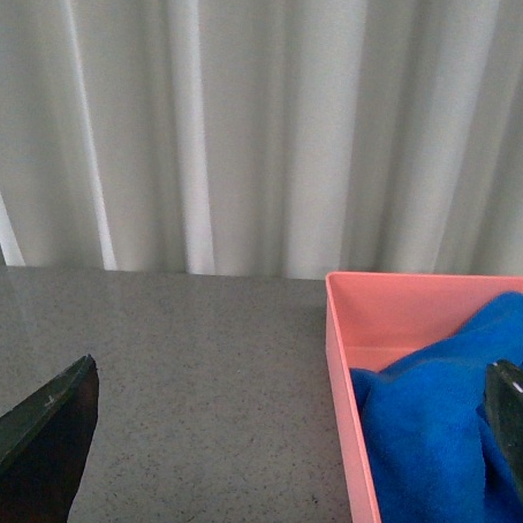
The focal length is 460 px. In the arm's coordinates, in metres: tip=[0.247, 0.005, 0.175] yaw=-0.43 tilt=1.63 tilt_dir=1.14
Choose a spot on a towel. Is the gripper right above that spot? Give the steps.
Towel: pixel (430, 441)
Going straight down, the gripper lands: below the picture
Error right in the picture ~ 0.128 m
Error up in the picture ~ 0.172 m
Picture right, in the arm's axes = (cos(yaw), sin(yaw)) = (cos(-0.43), sin(-0.43)) = (0.909, -0.417)
Picture up, in the arm's axes = (-sin(yaw), cos(yaw)) = (0.417, 0.909)
Move = error right * picture right + error up * picture up = 0.128 * (0.909, -0.417) + 0.172 * (0.417, 0.909) = (0.188, 0.103) m
New position = tip + move = (0.247, 0.005) + (0.188, 0.103) = (0.435, 0.108) m
Length of the move = sqrt(0.188**2 + 0.103**2) = 0.214 m
Lined up (within 0.02 m)? 0.214 >= 0.02, so no
